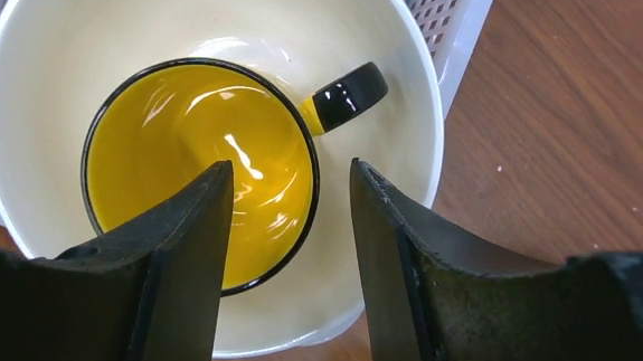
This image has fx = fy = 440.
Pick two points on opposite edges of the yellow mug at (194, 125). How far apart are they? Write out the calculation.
Real size ≈ 8.1 cm
Opposite edges: (120, 84), (318, 193)
Apparent size = sqrt((318 - 120)^2 + (193 - 84)^2) = 226 px
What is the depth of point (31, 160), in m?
0.190
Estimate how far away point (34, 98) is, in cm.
18.7
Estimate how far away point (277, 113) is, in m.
0.199
